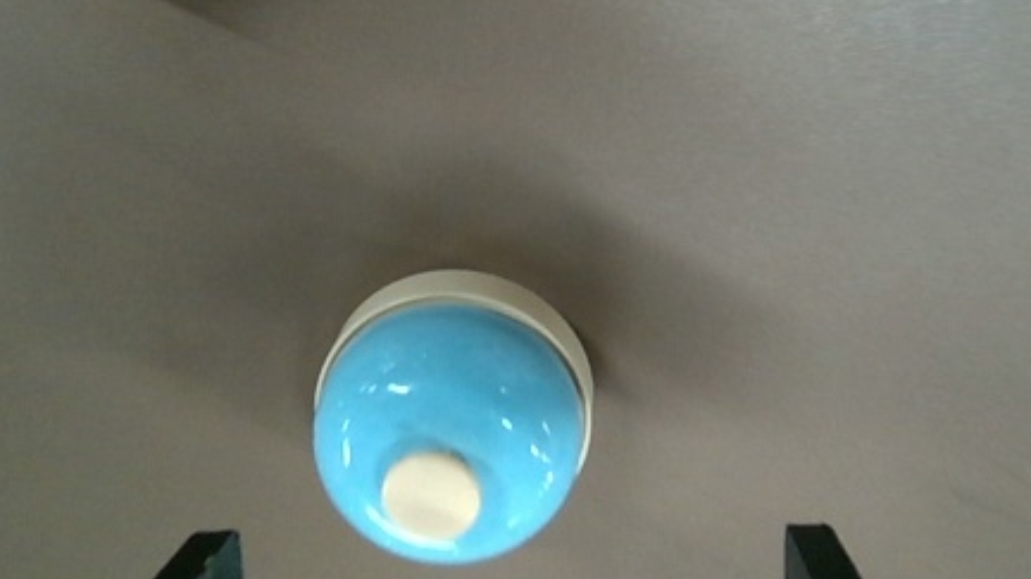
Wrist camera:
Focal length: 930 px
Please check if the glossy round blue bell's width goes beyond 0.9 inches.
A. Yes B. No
A
